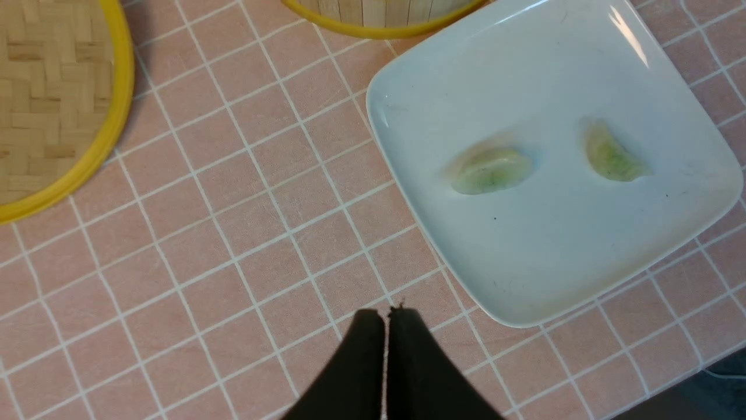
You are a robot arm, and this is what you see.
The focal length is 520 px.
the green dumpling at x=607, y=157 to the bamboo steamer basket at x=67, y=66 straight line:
428 mm
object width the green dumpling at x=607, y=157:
27 mm
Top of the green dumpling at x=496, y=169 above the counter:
29 mm
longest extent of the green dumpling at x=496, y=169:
62 mm
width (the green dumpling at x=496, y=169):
33 mm
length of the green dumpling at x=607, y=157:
52 mm
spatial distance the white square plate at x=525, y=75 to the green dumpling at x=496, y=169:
93 mm
